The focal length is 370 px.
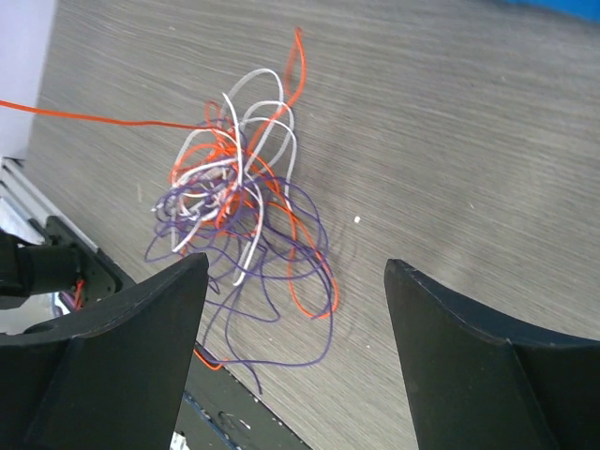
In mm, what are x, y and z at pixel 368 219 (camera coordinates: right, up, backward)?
(51, 4, -277)

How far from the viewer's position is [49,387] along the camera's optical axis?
0.191 feet

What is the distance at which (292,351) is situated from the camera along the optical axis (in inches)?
12.37

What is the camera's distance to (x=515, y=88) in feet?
0.739

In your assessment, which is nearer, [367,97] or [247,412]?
[367,97]

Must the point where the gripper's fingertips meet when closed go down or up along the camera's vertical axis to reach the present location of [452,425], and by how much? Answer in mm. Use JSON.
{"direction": "down", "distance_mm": 30}

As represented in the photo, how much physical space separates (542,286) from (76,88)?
595mm

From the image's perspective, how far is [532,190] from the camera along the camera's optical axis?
0.220 metres

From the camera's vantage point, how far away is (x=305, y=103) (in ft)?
1.011

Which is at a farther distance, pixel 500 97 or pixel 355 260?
pixel 355 260

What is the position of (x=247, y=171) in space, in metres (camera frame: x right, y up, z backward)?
(-0.049, 0.049, -0.335)

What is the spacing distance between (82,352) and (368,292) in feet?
0.758

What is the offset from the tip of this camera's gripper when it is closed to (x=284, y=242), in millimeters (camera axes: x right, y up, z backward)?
(-12, 3, -170)

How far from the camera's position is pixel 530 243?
0.221m

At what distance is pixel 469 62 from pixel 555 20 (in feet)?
0.159

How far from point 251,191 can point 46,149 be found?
1.403 feet

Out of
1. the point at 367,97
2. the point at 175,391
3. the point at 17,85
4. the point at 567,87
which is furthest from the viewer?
the point at 17,85

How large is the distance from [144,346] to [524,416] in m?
0.084

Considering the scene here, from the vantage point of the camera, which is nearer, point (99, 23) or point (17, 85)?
point (99, 23)

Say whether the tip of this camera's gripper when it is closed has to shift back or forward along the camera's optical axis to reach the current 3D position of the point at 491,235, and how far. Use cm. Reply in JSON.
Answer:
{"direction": "forward", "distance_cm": 8.3}

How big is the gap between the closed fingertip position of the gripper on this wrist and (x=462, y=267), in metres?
0.144

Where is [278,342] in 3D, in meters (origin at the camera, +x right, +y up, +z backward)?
(-0.020, -0.104, -0.322)

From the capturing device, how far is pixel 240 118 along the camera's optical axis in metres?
0.344

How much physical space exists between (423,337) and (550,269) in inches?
6.19

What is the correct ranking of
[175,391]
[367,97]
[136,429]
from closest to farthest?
[136,429]
[175,391]
[367,97]

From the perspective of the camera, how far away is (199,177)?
1.167 ft

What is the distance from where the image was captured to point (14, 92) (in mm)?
612
